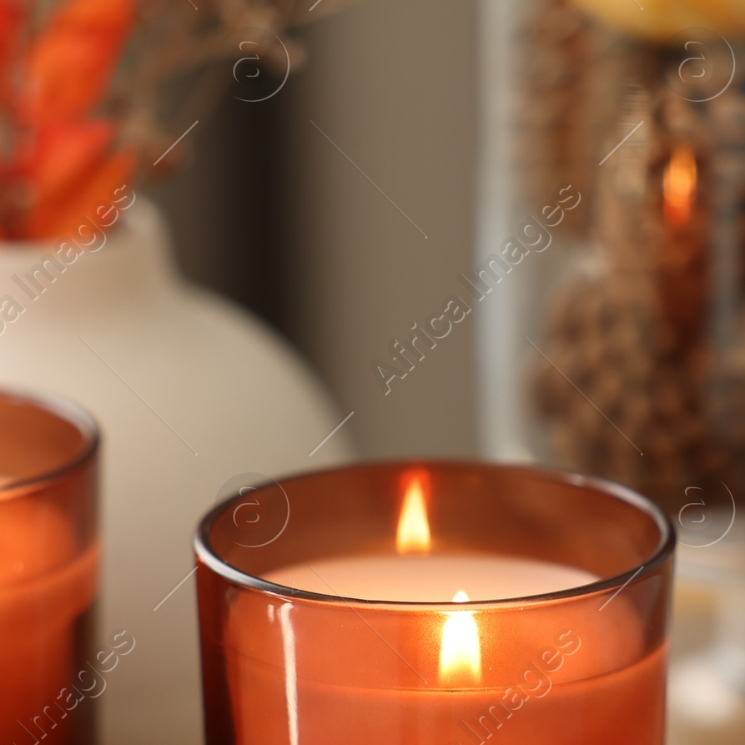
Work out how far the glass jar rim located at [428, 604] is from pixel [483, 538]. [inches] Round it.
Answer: about 2 inches
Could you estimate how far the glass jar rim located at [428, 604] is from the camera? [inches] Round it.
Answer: about 21 inches
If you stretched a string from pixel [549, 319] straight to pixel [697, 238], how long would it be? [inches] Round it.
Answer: about 2 inches
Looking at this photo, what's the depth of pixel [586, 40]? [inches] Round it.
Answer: about 27 inches
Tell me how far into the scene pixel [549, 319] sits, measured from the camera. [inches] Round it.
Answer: about 28 inches
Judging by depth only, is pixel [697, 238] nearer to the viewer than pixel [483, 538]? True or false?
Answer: false
